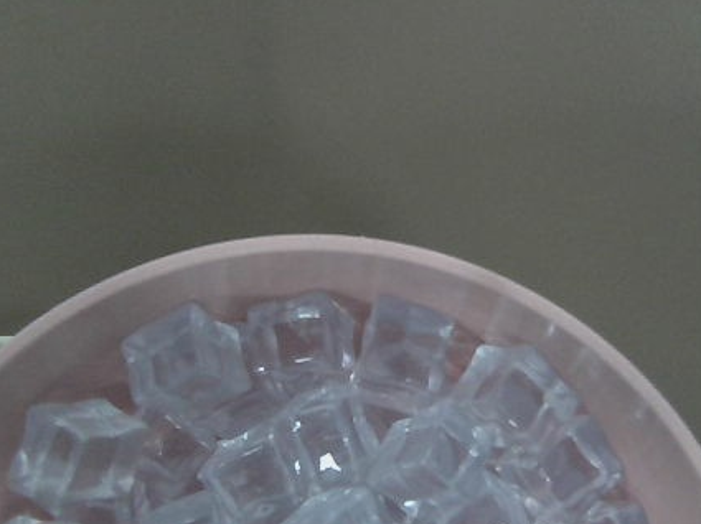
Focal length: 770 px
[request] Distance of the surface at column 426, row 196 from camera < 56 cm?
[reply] yes
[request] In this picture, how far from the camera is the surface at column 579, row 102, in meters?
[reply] 0.27 m
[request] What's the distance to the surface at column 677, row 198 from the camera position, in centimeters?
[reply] 27 cm
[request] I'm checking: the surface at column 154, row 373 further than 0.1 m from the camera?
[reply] yes
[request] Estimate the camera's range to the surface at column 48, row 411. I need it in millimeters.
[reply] 188 mm
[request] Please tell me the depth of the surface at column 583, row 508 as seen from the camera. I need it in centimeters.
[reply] 20 cm
